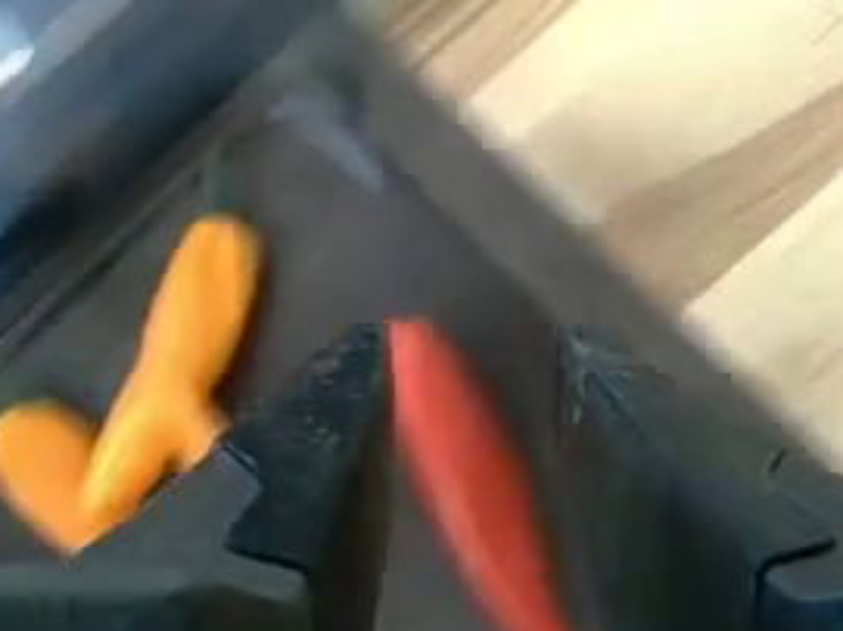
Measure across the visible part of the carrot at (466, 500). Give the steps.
Actual size ≈ 1.8 cm
Endpoints: (434, 518), (524, 469)
Size in the image = sqrt((524 - 434)^2 + (518 - 469)^2) = 102 px
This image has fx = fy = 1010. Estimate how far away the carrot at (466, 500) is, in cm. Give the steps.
Depth = focal length * actual size / size in the image = 1010 * 1.8 / 102 = 17.8 cm
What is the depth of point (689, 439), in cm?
7.6
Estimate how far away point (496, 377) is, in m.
0.180
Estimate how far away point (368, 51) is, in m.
0.207
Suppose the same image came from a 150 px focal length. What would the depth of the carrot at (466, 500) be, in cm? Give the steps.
Depth = focal length * actual size / size in the image = 150 * 1.8 / 102 = 2.6 cm
